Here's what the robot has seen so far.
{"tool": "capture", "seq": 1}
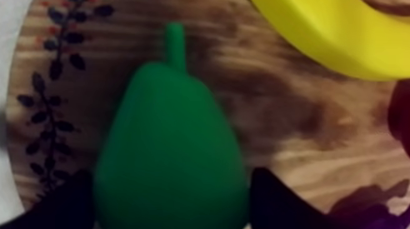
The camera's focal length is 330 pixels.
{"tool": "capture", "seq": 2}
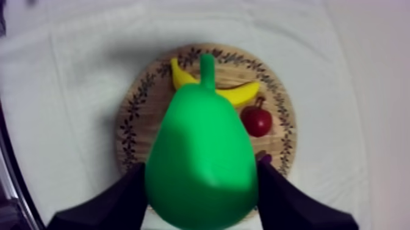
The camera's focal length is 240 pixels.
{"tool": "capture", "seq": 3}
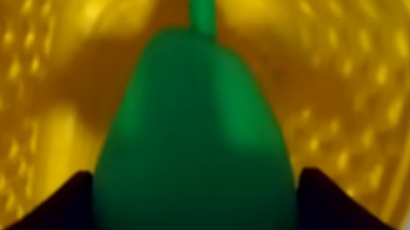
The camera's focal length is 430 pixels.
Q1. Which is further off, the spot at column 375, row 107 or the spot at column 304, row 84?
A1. The spot at column 304, row 84.

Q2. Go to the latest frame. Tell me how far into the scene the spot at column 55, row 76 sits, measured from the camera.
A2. Roughly 203 millimeters.

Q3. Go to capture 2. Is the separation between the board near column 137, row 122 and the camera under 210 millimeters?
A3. No.

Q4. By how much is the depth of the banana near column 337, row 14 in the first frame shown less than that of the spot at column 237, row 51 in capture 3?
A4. 123 millimeters.

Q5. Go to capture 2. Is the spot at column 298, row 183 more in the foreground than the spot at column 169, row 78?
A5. No.

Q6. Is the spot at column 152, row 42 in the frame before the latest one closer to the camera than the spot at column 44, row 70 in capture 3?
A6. No.

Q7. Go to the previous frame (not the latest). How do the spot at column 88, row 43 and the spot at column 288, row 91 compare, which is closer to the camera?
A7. The spot at column 88, row 43.

